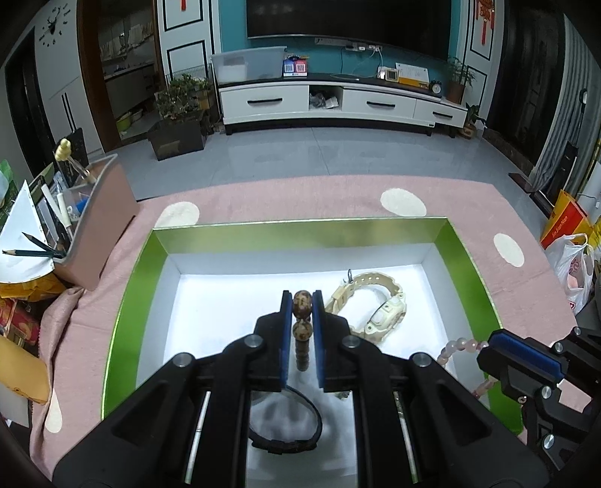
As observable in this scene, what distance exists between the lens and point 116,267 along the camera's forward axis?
9.12 inches

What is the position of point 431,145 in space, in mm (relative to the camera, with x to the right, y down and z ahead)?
(1042, -734, 1518)

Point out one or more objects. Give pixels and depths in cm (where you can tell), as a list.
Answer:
- pink beads (456, 347)
- black band (297, 424)
- brown wooden bead bracelet (302, 304)
- green-rimmed box (301, 231): 18.8 cm
- cream watch (376, 306)
- pink pen holder (98, 222)

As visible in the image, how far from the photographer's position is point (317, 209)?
29.9 cm

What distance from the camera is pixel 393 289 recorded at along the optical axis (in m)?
0.189

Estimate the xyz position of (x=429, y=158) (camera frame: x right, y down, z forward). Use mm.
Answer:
(904, -557, 1367)

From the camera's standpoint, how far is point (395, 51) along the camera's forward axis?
51.64 inches

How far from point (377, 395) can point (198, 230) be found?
0.174 meters

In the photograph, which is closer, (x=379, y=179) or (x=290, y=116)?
(x=379, y=179)

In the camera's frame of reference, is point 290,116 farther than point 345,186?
Yes

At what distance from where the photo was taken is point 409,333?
7.30 inches

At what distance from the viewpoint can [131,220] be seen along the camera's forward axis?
290 millimetres

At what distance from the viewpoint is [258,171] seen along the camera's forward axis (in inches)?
46.90

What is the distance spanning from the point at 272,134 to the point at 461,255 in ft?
5.172

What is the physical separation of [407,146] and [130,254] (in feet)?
5.661

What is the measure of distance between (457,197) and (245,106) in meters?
1.470

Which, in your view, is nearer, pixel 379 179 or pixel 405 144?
pixel 379 179

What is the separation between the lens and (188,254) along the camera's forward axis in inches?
7.93
